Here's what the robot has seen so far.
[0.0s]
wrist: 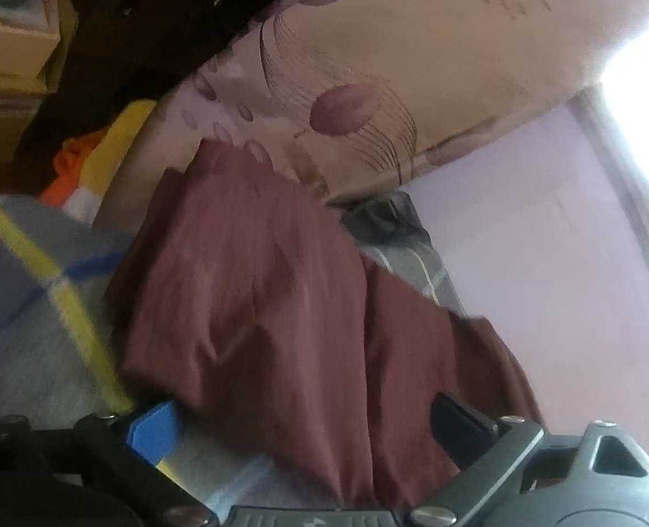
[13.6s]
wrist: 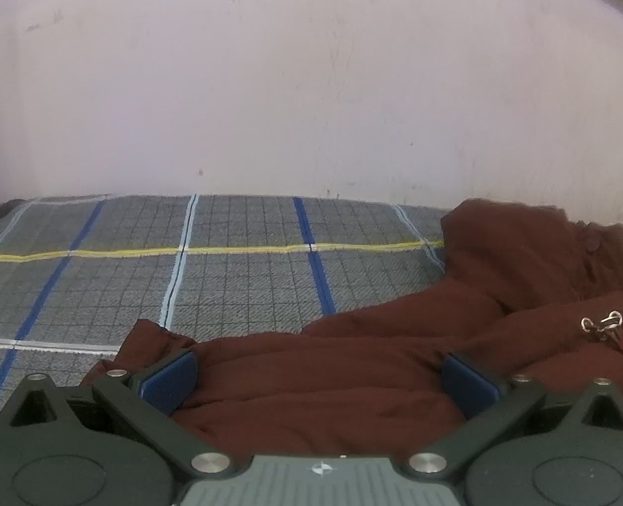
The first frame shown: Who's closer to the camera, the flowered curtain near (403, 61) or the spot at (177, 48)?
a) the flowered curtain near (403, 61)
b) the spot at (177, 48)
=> a
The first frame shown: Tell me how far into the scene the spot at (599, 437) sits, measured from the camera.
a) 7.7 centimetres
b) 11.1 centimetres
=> a
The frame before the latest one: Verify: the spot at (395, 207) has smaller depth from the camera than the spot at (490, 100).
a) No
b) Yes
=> a
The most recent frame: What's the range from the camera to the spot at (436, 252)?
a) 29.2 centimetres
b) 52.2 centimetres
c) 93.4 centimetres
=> a
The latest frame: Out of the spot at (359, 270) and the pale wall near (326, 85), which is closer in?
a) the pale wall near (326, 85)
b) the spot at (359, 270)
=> b
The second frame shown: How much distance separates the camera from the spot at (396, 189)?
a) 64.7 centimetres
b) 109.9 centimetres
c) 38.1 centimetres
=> c
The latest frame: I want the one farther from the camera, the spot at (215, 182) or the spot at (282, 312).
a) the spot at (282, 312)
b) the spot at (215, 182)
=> b
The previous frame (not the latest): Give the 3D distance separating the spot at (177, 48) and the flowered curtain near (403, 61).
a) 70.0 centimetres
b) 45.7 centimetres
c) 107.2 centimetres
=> b
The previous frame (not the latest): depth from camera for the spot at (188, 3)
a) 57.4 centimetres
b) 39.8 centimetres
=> a
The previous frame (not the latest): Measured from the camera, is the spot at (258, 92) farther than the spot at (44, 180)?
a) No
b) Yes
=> a
